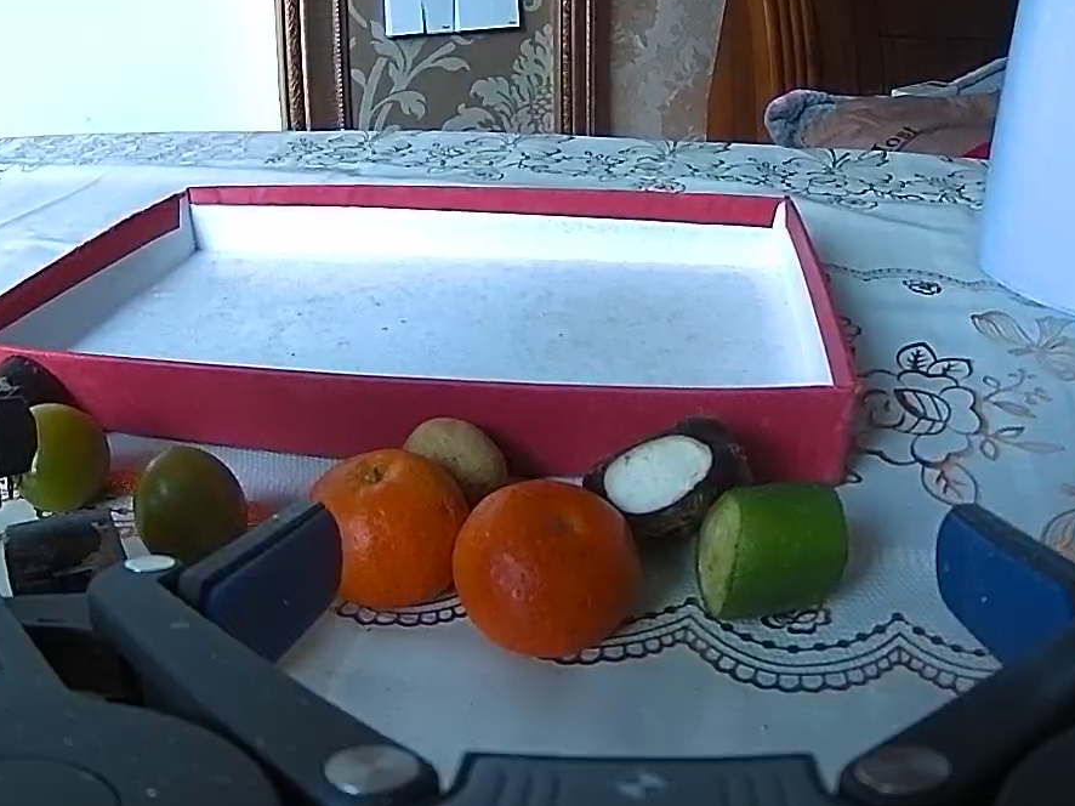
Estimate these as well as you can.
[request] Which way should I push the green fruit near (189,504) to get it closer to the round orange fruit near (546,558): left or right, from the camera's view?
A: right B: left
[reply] A
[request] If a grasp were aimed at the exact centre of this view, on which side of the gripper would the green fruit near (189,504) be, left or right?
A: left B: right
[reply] A
